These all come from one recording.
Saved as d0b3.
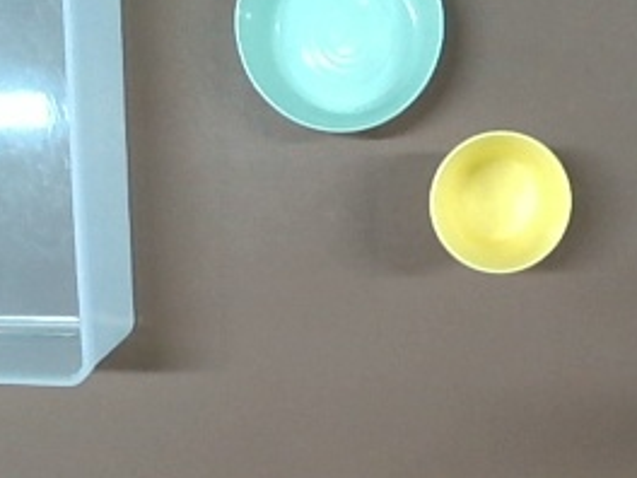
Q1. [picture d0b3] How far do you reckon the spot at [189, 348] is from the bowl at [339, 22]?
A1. About 22.8 centimeters apart.

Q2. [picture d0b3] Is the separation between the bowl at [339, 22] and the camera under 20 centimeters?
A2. No.

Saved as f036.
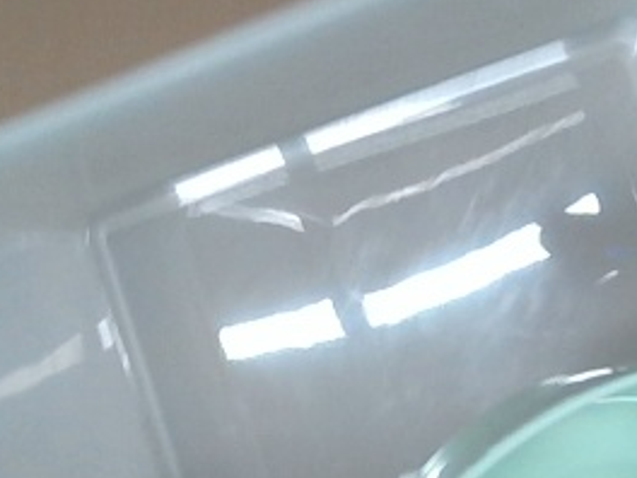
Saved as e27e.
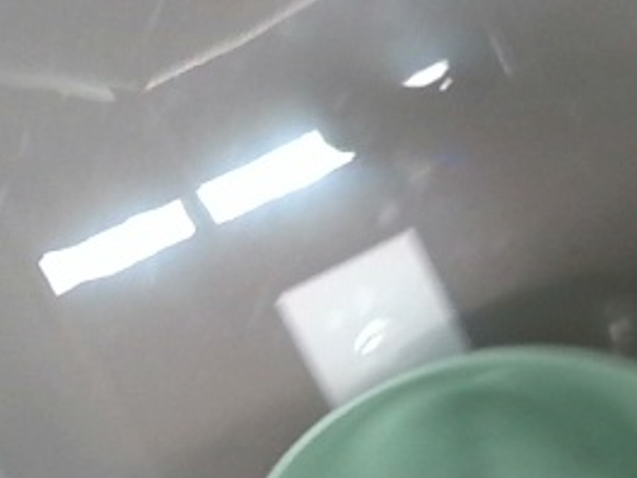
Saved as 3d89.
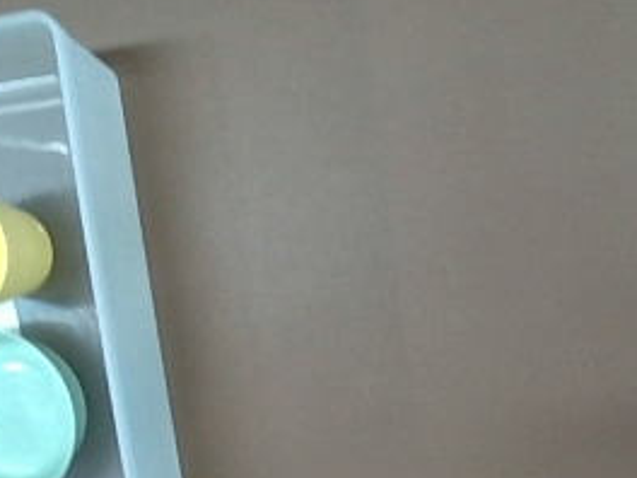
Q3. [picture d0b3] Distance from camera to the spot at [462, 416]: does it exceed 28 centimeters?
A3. Yes.

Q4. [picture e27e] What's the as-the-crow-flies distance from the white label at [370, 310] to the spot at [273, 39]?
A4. 6.4 centimeters

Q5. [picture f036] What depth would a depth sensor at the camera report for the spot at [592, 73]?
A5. Depth: 31.5 centimeters.

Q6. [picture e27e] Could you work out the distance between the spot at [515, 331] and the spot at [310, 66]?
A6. Somewhere around 7.6 centimeters.

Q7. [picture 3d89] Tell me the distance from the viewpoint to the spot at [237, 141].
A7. 61.3 centimeters, roughly.

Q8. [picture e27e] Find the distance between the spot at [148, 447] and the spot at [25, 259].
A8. My estimate is 5.4 centimeters.

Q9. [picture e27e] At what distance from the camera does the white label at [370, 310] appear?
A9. Its depth is about 21.9 centimeters.

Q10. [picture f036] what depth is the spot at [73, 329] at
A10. Roughly 36.0 centimeters.

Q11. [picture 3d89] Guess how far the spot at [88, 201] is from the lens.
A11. It's roughly 53.2 centimeters from the lens.

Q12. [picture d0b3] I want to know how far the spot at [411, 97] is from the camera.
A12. 57.5 centimeters from the camera.

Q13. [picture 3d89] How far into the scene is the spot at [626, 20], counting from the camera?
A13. Roughly 57.2 centimeters.

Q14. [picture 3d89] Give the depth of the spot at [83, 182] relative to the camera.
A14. Approximately 53.1 centimeters.

